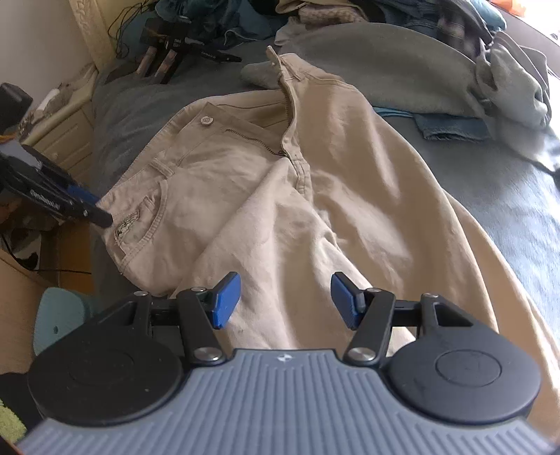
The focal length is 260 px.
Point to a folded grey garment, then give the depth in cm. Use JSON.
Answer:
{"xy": [384, 70], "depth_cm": 34.2}

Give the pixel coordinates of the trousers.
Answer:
(315, 175)

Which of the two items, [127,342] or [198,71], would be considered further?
[198,71]

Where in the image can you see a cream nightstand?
[63, 126]

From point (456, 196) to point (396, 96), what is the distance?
0.621ft

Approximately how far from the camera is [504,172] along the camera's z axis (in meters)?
0.293

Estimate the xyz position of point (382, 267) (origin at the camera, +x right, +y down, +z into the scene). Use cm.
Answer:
(7.9, 3.3, 20.2)

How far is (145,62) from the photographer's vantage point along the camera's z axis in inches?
19.23

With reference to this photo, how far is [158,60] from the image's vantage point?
0.495m

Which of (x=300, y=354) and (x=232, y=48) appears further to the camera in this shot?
(x=232, y=48)

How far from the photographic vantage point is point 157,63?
1.645ft

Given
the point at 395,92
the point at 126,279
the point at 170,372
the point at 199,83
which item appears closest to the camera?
the point at 170,372

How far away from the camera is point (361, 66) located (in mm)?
361

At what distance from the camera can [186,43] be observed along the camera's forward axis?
0.445 m

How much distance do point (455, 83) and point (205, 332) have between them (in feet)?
1.446

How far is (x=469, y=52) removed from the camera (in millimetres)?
308

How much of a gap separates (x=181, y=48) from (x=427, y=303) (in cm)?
63.1

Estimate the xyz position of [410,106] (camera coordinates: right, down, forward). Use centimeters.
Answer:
(19.7, -19.0, 34.6)

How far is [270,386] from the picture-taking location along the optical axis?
0.050m

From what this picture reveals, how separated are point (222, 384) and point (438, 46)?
492mm
